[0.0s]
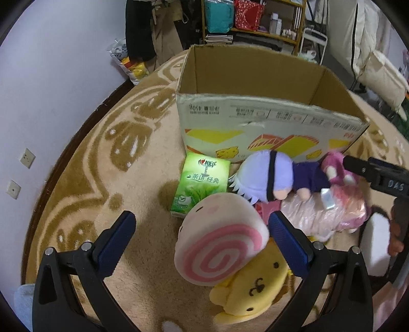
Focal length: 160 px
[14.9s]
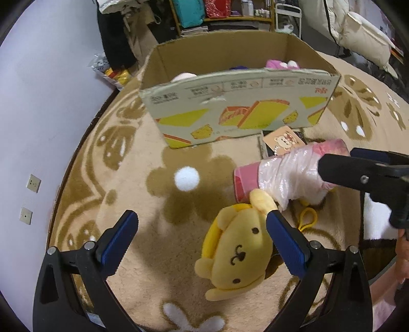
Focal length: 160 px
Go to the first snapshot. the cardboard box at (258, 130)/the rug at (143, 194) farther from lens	the rug
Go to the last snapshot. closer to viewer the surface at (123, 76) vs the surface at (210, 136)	the surface at (210, 136)
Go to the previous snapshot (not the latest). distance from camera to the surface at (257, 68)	21.3 cm
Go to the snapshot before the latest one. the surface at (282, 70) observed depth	20.7 cm
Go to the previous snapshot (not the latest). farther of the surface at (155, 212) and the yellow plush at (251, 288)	the surface at (155, 212)
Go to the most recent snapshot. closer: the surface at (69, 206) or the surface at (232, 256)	the surface at (232, 256)
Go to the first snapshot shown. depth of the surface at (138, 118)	27.0 cm
